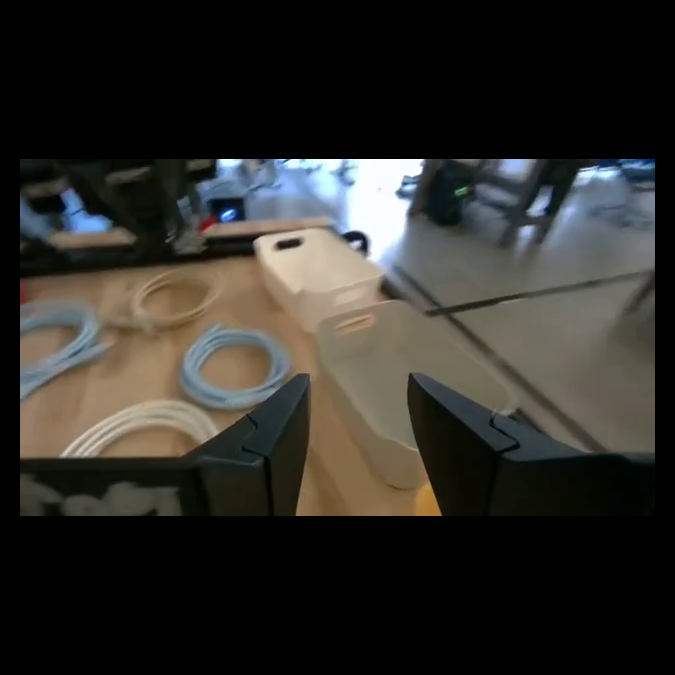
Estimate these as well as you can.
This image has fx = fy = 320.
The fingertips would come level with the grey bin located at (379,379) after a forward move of 0.277 metres.
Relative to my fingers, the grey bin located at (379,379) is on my right.
